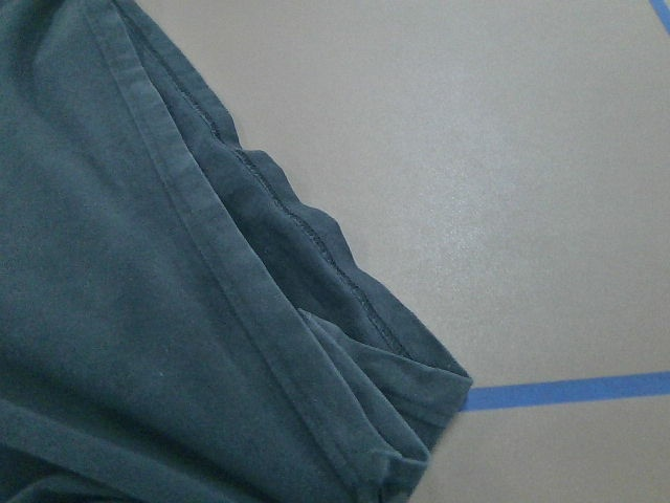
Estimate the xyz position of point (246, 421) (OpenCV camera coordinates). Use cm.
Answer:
(-3.8, 7.2, 20.2)

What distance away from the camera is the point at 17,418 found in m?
0.212

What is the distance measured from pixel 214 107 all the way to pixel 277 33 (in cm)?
8.6

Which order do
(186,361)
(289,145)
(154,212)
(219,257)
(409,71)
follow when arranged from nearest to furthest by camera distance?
1. (186,361)
2. (219,257)
3. (154,212)
4. (289,145)
5. (409,71)

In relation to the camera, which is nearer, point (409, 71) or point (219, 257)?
point (219, 257)

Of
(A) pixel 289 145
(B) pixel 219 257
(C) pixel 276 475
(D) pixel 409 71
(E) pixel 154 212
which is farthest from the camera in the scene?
(D) pixel 409 71

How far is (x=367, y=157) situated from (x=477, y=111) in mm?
77

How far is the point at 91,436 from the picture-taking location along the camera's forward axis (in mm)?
206

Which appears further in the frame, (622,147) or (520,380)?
(622,147)

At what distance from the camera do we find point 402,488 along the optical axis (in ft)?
0.649

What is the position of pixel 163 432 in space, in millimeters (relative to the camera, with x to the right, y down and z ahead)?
(-73, 77, 205)

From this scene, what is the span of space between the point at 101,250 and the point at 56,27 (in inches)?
8.68

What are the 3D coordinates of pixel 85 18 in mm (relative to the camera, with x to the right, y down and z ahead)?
(-189, -174, 362)

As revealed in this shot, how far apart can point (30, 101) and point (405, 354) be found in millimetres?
299

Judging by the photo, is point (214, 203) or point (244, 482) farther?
point (214, 203)

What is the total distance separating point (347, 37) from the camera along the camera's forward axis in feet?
1.135

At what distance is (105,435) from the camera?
8.13 inches

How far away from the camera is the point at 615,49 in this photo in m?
0.321

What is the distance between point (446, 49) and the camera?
0.333 metres

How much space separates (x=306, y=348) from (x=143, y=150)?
167 millimetres

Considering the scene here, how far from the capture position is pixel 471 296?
242 millimetres

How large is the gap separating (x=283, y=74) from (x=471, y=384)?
0.767ft

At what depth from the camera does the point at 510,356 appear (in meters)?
0.226
